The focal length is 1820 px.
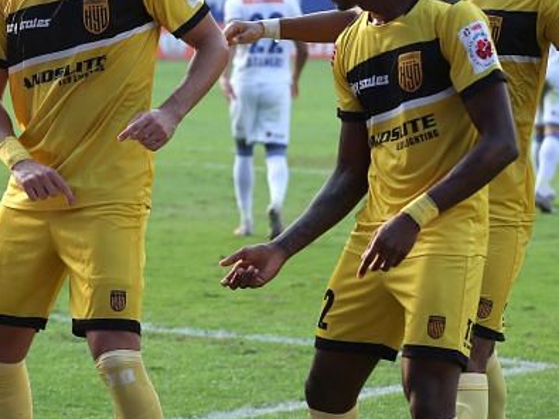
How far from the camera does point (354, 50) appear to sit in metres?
5.16

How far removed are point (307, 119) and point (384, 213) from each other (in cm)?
2043

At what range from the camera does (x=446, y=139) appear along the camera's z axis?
16.6ft

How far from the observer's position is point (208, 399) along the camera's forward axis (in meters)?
8.02

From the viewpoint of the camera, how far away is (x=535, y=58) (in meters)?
6.19

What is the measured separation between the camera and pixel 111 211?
561 centimetres

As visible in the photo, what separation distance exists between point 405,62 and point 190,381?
3.70 meters

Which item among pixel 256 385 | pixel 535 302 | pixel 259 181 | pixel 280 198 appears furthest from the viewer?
pixel 259 181

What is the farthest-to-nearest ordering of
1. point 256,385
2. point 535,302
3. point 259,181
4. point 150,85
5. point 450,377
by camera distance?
1. point 259,181
2. point 535,302
3. point 256,385
4. point 150,85
5. point 450,377

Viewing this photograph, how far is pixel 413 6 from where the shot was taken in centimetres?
504

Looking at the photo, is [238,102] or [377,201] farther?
[238,102]

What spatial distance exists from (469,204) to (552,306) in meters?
5.95

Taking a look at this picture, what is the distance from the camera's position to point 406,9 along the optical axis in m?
5.04

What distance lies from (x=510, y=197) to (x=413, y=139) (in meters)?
0.99

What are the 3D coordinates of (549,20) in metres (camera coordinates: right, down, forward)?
(0.91, -0.64, 6.10)

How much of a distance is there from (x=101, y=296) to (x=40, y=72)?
2.50 feet

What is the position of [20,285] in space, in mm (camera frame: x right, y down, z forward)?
(-808, 236, 5691)

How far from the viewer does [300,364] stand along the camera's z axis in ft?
29.2

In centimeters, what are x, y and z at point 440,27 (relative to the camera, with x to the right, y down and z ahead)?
(44, -50, 495)

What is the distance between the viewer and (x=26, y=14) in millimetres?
5740

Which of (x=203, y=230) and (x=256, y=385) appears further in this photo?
(x=203, y=230)

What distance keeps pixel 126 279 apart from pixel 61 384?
284 cm

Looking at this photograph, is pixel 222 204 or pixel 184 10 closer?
pixel 184 10
